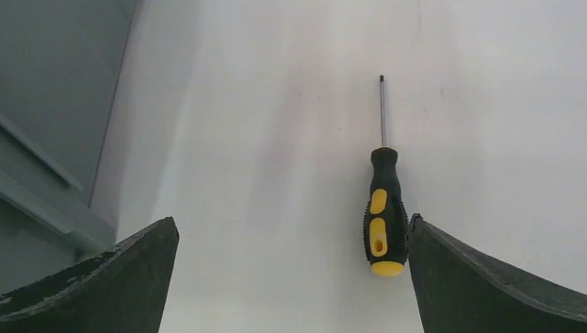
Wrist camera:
1. What's the distance to the screwdriver located at 385,214 from the camera position in inches? No need to be exact.
9 in
2. What's the distance to the surface at 399,18 from the camera position in inches? No need to be exact.
14 in
3. What's the distance to the surface at 133,34 from the camera position in inches? No need to be exact.
14 in
4. What's the distance to the surface at 387,227 from the camera position in inches? No need to be exact.
9 in
5. What's the distance to the surface at 318,242 from the camera position in inches? No need to be exact.
10 in
6. What's the distance to the surface at 339,132 from the camera position in inches? No need to be exact.
12 in
7. What is the Euclidean distance between the surface at 399,18 and the screwdriver located at 385,214 in inches? No need to be exact.
8 in
8. distance the surface at 544,123 and the surface at 339,132
Answer in inches. No need to be exact.
6 in
